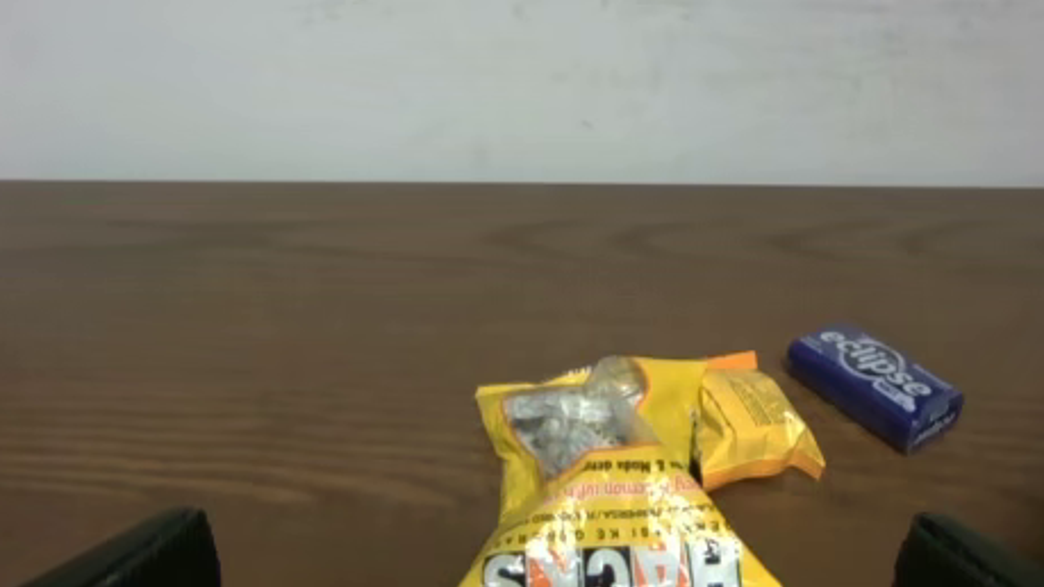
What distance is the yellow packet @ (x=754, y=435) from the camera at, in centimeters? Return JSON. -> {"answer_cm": 32}
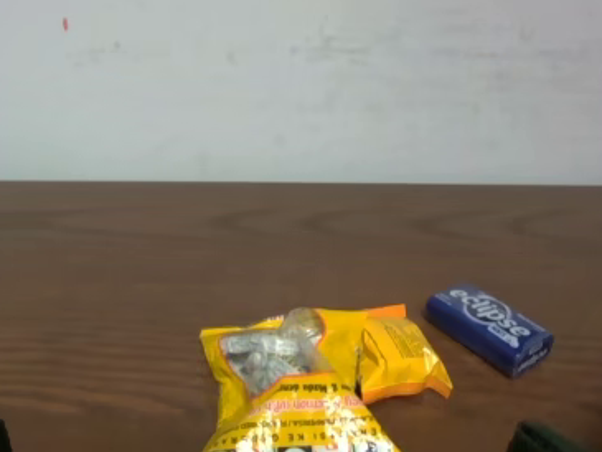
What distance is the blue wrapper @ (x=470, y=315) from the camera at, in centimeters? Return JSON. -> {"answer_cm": 36}
